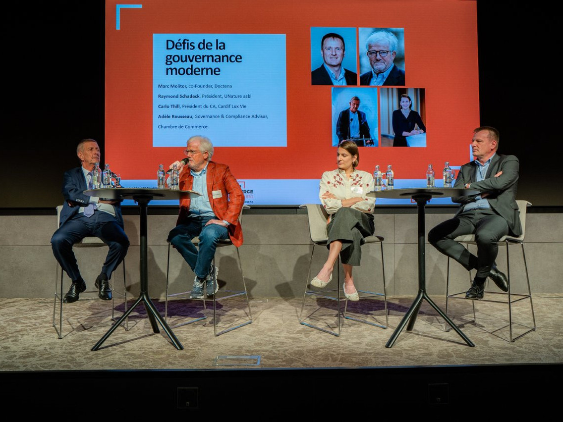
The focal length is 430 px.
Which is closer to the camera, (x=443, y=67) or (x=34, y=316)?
(x=34, y=316)

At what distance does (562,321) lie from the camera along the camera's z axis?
321cm

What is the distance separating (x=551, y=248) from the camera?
14.5ft

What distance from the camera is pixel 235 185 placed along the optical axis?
3.38 m

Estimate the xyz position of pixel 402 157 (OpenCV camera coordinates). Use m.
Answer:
(1.22, -0.54, 4.34)

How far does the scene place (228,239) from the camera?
3.21 meters

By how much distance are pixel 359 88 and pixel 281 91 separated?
2.55 ft

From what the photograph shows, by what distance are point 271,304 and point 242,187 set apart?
1.18 m

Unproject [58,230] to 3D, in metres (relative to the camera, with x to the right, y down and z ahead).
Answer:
(-1.66, 0.15, 3.25)

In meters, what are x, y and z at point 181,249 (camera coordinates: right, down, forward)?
(-0.74, 0.29, 3.22)

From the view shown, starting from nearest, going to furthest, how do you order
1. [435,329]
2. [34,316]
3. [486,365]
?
[486,365] < [435,329] < [34,316]

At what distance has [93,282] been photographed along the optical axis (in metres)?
4.34

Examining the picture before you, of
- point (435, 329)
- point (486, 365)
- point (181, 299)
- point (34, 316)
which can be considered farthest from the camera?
point (181, 299)

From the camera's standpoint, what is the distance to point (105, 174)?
2797mm

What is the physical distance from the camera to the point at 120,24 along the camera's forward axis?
14.2 ft

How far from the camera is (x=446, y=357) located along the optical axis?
7.73ft

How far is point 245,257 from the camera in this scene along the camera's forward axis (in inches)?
171

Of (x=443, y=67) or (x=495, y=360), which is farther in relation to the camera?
(x=443, y=67)

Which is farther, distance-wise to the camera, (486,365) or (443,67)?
(443,67)

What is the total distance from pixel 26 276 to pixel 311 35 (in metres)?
3.70

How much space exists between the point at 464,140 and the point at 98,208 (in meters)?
3.49

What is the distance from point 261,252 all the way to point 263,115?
1.36 m

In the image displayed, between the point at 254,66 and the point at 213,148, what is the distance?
918 millimetres
